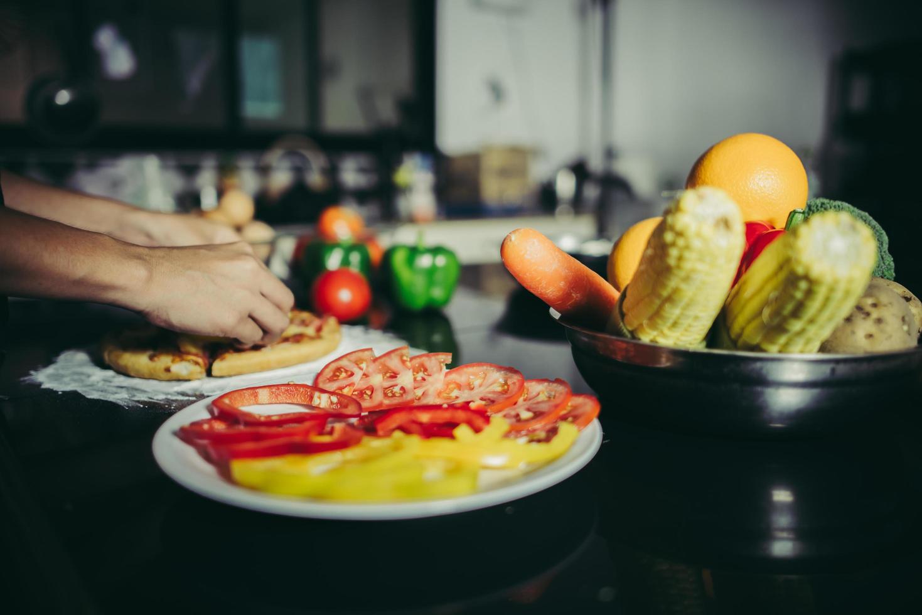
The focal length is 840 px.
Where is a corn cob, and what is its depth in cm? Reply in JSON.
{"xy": [684, 271], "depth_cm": 46.4}
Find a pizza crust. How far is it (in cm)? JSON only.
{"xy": [227, 359], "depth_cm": 75.0}
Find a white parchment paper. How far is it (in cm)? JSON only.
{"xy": [143, 391], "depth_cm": 70.8}
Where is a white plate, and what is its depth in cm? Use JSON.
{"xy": [363, 511], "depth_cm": 41.8}
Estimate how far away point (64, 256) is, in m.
0.660
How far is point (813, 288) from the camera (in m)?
0.441
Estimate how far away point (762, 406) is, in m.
0.505
